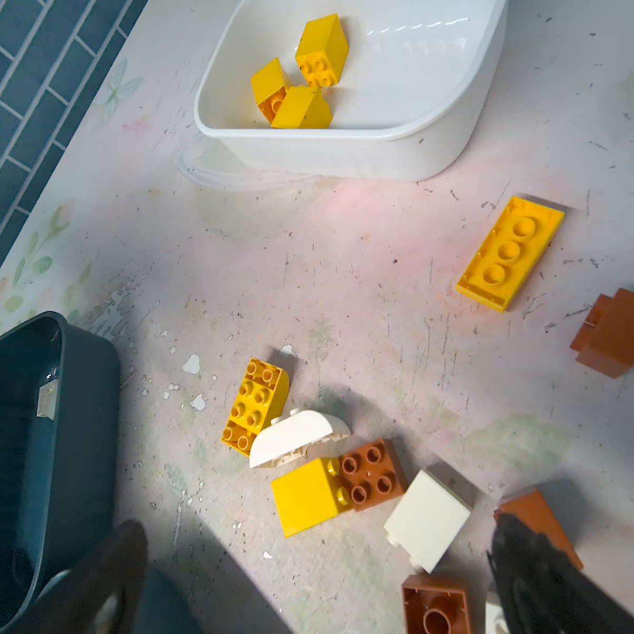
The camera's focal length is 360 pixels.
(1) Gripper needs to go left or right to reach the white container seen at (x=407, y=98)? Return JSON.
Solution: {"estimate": "right"}
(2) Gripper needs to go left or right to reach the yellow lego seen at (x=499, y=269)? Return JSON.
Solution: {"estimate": "right"}
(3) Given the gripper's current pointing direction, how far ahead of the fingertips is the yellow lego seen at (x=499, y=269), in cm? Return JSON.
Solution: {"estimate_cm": 15.0}
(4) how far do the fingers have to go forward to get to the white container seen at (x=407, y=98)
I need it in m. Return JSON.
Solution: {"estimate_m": 0.284}
